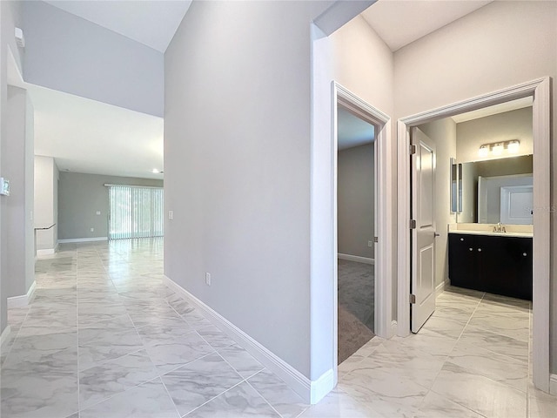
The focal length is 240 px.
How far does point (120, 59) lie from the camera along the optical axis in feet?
11.0

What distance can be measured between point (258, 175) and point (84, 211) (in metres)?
9.71

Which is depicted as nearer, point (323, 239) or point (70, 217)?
point (323, 239)

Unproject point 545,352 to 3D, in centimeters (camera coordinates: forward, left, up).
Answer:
(153, -167, -90)

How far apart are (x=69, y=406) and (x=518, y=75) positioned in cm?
350

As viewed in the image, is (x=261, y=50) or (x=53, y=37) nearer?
(x=261, y=50)

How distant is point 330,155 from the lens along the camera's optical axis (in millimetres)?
1531

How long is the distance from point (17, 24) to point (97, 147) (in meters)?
3.18

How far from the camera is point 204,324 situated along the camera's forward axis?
2.40 m

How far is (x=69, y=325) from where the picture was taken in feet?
7.76

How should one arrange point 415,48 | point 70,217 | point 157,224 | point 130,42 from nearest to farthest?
1. point 415,48
2. point 130,42
3. point 70,217
4. point 157,224

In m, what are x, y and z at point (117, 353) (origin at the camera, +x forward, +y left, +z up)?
(1.88, 1.25, -1.11)

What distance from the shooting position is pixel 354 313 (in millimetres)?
2721

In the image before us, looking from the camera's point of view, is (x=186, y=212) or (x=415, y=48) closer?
(x=415, y=48)

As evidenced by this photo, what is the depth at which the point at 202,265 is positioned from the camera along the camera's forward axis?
2.58 metres

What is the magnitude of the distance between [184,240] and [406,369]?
2.53 metres

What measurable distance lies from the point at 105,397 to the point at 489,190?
195 inches

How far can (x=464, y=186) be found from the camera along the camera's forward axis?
3.79 metres

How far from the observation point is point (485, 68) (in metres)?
1.84

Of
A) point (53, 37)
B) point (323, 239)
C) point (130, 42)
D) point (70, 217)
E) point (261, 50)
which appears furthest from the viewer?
point (70, 217)

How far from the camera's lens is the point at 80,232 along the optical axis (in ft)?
28.5

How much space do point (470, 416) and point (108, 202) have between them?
35.8ft

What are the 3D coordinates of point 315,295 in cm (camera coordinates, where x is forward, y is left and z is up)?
(143, -22, -51)
